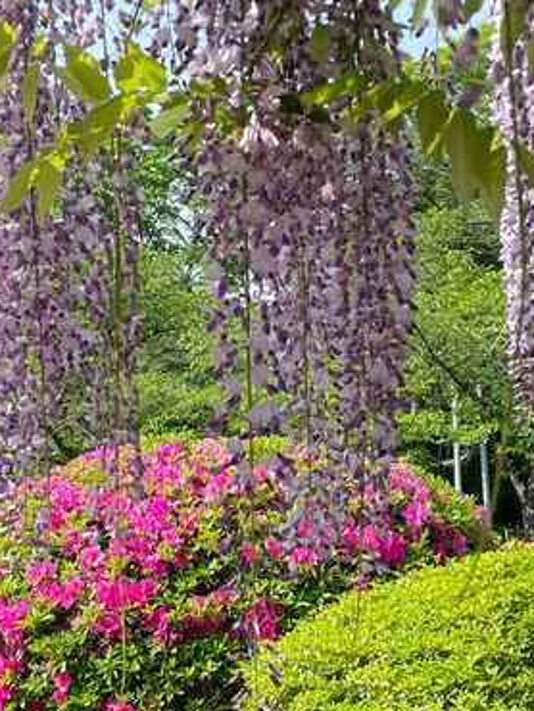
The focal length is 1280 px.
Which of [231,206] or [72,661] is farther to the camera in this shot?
[72,661]

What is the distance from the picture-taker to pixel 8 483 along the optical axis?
7.28 feet

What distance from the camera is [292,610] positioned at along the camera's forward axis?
4.80 metres

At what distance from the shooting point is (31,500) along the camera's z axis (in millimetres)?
2444

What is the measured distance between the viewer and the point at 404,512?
5.21 meters

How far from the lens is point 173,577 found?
4929 millimetres

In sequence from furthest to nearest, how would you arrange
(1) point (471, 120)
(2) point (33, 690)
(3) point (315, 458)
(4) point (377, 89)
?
1. (2) point (33, 690)
2. (3) point (315, 458)
3. (4) point (377, 89)
4. (1) point (471, 120)

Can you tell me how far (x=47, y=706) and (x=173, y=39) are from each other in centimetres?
343

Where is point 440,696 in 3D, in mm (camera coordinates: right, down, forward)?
(407, 799, 2970)

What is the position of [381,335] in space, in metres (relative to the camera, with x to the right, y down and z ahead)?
(0.19, -0.03, 2.13)

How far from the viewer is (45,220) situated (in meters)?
2.18

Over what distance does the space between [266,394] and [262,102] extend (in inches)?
19.2

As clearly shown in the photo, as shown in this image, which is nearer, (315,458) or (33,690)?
(315,458)

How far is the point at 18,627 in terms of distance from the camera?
4887mm

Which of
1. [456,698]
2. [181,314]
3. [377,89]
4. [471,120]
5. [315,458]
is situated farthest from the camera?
[181,314]

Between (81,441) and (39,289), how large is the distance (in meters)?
1.40

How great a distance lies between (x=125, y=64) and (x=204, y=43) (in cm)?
18

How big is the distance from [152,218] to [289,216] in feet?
35.5

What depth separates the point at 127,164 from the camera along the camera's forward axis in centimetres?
232

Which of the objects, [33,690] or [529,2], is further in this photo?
[33,690]

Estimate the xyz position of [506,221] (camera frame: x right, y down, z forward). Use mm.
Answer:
(819, -454, 4457)

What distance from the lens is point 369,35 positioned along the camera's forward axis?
1.79m

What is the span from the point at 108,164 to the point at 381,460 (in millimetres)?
692
